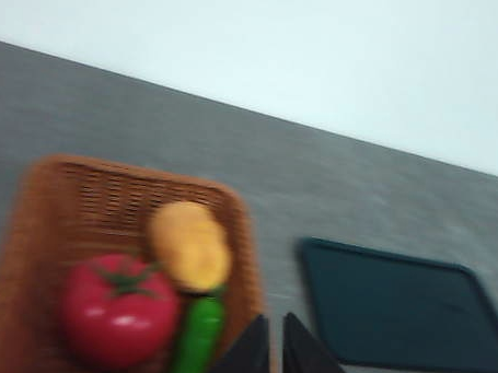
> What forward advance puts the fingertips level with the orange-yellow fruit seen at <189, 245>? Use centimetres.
28.0 cm
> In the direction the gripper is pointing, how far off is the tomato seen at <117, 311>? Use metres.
0.189 m
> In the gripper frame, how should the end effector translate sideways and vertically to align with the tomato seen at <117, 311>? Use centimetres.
10.9 cm left, 11.3 cm down
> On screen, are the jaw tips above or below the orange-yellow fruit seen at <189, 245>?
Below
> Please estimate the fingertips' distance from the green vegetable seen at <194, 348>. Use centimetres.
27.9 cm
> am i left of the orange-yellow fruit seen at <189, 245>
Nope
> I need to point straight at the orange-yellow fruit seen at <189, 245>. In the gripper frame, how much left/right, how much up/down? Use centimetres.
7.5 cm left, 10.5 cm down
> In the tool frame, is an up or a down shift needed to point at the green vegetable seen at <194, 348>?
Down
